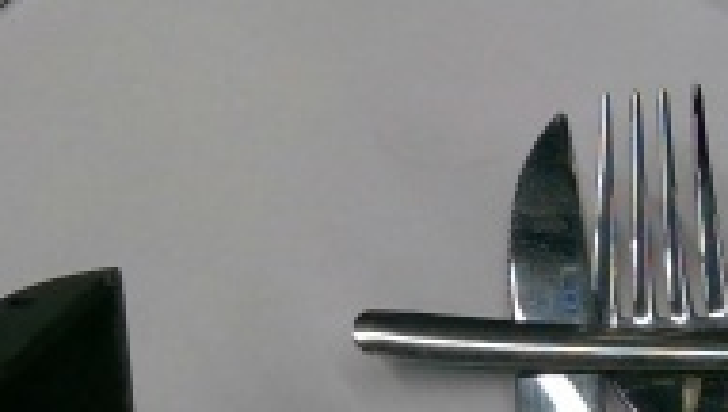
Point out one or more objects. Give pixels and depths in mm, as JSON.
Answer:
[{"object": "knife", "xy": [558, 410], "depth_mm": 132}]

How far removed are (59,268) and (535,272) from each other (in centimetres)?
9.7

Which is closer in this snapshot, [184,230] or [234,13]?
[184,230]

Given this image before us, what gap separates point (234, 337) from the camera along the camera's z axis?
15.7 centimetres

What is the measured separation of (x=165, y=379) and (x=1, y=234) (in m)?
0.059

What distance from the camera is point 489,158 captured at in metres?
0.174

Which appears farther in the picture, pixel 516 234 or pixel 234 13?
pixel 234 13

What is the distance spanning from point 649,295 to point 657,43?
71 mm

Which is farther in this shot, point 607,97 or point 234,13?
point 234,13

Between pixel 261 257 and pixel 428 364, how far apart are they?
4.3 centimetres

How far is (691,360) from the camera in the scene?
0.131 m

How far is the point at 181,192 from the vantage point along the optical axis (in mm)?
185

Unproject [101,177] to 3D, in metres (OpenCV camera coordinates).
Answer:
(-0.058, -0.006, 0.192)

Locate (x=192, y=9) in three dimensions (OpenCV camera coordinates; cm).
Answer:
(-4.5, -5.2, 22.9)

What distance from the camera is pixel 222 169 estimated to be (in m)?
0.186

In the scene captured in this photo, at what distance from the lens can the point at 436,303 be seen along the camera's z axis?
0.503ft

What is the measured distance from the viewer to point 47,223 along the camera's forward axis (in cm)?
18.6

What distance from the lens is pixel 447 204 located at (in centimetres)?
16.8
